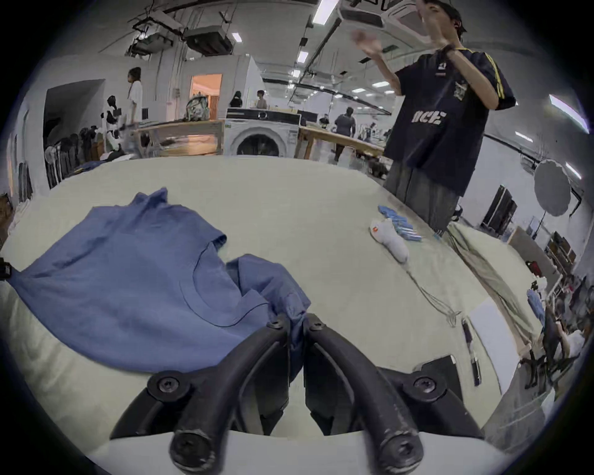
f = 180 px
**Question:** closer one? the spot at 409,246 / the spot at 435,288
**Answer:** The spot at 435,288.

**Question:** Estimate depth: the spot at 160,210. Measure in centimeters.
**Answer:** 30.1 cm.

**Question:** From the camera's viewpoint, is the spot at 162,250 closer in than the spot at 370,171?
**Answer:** Yes.

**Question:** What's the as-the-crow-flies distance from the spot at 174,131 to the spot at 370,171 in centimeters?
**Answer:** 399.6 cm.

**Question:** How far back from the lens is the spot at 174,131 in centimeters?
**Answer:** 110.6 cm.

